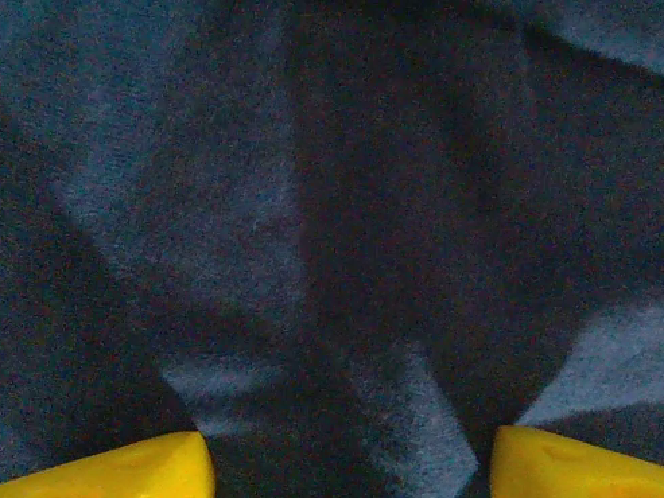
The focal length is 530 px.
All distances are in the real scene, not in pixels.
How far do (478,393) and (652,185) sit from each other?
0.146ft

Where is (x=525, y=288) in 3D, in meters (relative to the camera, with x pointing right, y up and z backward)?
(0.032, -0.007, -0.087)

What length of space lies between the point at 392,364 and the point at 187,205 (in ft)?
0.137

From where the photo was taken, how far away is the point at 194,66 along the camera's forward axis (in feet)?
0.247

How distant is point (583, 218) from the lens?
0.085m

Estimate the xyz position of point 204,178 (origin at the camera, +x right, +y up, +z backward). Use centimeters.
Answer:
(-1.9, 1.0, -7.9)

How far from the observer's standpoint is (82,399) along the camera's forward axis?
0.085m

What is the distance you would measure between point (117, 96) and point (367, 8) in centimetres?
3.8

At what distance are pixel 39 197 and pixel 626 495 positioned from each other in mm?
92

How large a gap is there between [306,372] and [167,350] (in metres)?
0.022

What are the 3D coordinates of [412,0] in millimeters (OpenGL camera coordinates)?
(12, 36, -76)

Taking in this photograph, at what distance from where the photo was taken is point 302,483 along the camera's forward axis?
9.1 cm

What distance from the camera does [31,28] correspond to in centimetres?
7.3

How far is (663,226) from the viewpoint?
87 mm

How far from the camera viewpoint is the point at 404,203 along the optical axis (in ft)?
0.270

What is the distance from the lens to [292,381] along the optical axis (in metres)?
0.087

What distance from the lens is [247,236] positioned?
0.081 meters
